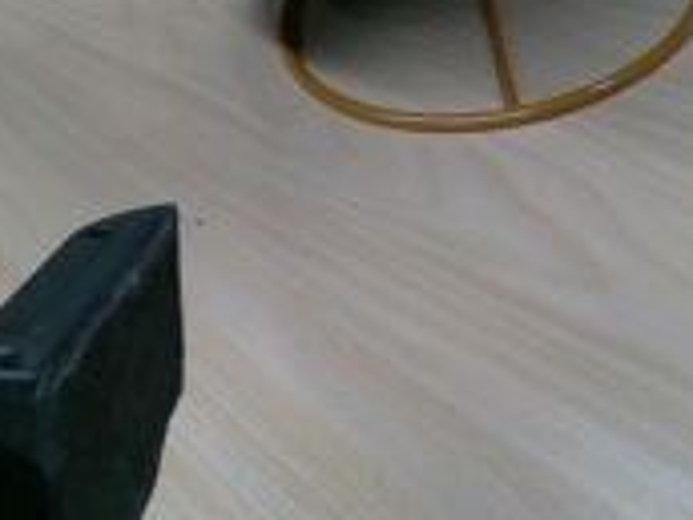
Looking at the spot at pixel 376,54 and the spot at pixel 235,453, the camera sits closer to the spot at pixel 235,453.
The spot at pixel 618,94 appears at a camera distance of 26.7 centimeters.
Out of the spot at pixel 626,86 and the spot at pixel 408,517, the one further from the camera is the spot at pixel 626,86.
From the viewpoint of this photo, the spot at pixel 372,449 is 20.9 centimeters away.
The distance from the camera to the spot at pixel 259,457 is 21.5 centimeters.
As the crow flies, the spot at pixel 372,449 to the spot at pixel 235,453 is 3.4 centimeters.
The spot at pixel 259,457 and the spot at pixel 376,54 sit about 15.8 centimeters from each other.
